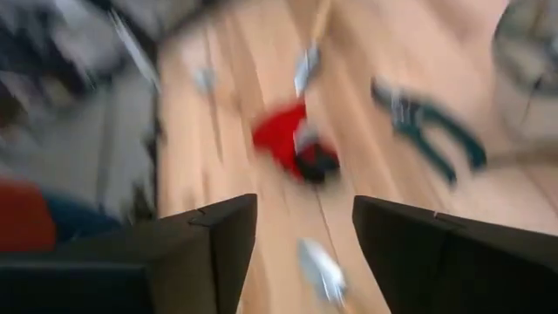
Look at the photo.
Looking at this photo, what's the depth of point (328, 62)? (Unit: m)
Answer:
0.406 m
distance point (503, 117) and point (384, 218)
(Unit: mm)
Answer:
279 mm
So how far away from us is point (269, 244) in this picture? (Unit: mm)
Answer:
340 mm
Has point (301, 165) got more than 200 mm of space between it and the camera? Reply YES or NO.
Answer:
YES
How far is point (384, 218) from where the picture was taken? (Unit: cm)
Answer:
8.4 cm
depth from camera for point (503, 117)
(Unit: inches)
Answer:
11.0 in
